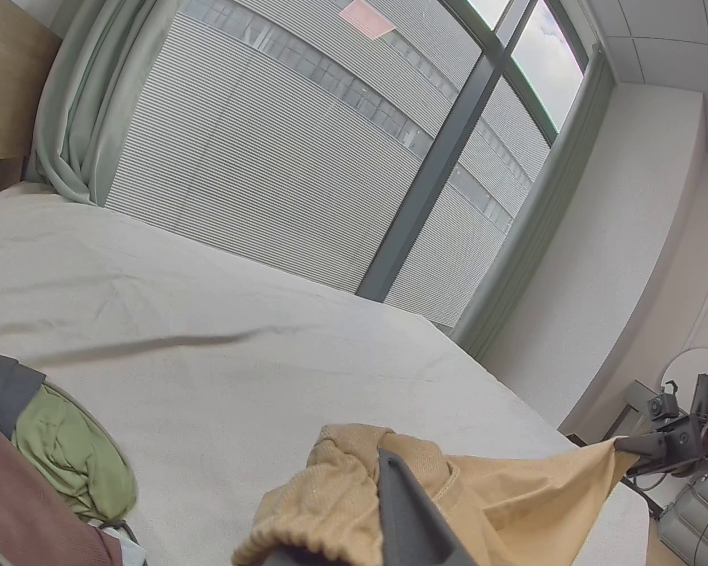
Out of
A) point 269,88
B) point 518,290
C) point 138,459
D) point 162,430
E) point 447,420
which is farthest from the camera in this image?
point 518,290

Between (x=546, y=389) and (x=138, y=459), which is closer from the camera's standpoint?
(x=138, y=459)

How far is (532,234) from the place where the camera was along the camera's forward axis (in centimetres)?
175.9

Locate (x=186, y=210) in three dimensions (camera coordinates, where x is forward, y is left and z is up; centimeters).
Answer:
(104.8, 65.8, 29.1)

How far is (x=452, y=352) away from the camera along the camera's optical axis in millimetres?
1268

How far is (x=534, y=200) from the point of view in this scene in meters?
1.675

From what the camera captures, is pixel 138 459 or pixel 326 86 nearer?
pixel 138 459

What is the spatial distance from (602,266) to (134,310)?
2.319 m

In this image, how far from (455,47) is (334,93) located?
78.9cm

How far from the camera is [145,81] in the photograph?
29.42 inches

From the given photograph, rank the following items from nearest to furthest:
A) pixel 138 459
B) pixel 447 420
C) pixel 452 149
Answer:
pixel 138 459 < pixel 447 420 < pixel 452 149

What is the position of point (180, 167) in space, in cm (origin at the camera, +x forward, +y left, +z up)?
(97.8, 65.7, 44.5)

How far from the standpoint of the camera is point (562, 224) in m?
1.839

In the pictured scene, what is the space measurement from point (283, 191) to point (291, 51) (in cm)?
58.3

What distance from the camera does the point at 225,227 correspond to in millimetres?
1156

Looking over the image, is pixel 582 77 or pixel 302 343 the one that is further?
pixel 582 77

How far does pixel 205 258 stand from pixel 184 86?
2.145ft

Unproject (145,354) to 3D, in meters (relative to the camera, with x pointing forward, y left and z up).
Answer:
(0.378, 0.316, -0.104)

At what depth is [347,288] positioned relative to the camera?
158.3 centimetres

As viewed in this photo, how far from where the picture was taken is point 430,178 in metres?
1.442

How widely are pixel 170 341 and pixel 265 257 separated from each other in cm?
87.9

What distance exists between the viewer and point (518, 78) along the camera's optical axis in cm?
141.9

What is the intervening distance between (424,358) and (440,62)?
1.464m
